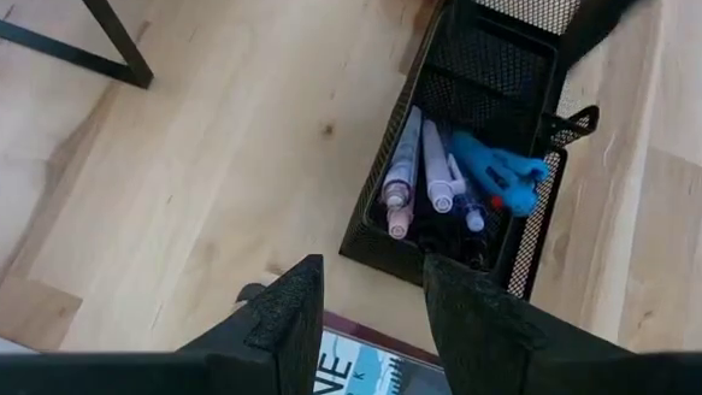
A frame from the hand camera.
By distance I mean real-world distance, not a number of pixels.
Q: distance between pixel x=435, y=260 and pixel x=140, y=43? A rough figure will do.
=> My estimate is 246 mm.
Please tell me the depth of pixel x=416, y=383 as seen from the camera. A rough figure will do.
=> Maybe 184 mm.
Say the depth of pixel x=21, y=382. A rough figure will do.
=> Somewhere near 34 mm.
